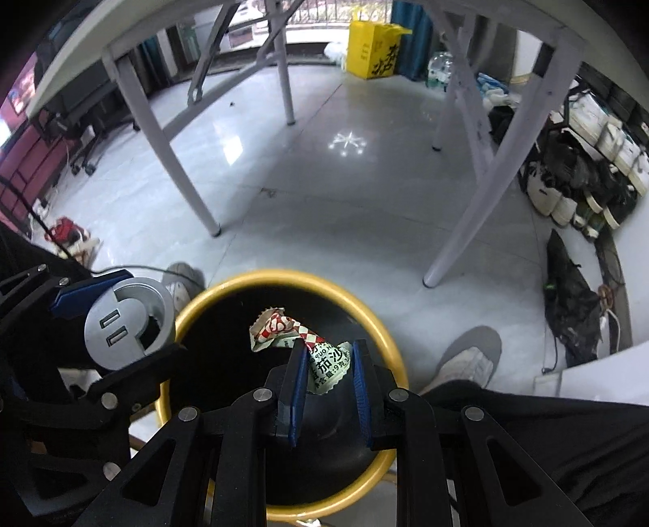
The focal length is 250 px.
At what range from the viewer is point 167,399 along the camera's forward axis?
186mm

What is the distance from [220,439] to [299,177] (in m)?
0.640

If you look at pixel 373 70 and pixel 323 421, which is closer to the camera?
pixel 323 421

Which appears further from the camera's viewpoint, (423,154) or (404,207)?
(423,154)

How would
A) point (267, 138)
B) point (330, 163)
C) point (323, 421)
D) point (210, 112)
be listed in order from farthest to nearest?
point (210, 112)
point (267, 138)
point (330, 163)
point (323, 421)

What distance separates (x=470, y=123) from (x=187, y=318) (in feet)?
1.552

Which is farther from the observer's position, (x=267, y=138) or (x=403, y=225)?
(x=267, y=138)

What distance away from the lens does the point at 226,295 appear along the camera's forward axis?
231mm

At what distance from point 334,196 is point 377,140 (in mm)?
290

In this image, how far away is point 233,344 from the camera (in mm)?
298

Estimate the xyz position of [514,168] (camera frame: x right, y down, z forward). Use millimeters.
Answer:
(190, -118, 189)

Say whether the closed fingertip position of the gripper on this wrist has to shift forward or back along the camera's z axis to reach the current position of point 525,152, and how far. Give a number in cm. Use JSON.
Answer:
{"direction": "forward", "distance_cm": 3.8}

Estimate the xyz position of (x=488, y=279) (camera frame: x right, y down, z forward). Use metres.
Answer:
(0.350, -0.005, 0.481)

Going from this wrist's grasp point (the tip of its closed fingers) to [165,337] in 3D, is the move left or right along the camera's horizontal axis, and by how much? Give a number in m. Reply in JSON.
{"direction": "left", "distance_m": 0.078}

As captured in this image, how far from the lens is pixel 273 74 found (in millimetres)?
1011

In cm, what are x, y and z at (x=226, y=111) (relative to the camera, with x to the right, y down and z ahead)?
(-45.3, -73.8, 83.4)

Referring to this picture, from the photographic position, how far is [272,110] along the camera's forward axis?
79.4 cm

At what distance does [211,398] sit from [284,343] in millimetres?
225

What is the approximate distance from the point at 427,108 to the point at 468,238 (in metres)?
0.832

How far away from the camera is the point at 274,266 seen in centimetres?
50.9

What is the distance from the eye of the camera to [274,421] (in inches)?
2.74

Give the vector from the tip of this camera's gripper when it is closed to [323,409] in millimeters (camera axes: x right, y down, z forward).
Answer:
(-14, 171, 238)

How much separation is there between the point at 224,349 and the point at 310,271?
256mm

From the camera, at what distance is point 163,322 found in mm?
101

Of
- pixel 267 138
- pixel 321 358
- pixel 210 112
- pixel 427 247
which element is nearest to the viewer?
pixel 321 358

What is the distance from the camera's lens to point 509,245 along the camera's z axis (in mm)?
517

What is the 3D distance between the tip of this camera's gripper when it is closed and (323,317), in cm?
12.0
